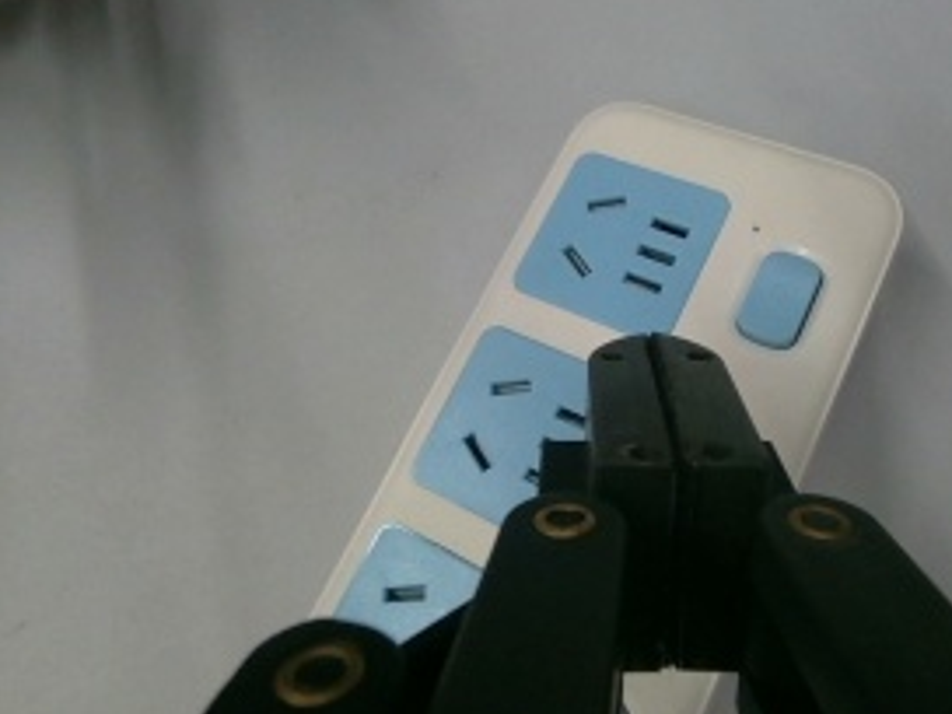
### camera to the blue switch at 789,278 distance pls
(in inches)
5.5 inches

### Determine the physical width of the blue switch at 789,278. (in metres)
0.012 metres

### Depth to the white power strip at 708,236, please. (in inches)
5.8 inches

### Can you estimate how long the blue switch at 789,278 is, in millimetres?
18 millimetres

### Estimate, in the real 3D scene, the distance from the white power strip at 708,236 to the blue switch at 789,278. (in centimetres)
1.8 centimetres

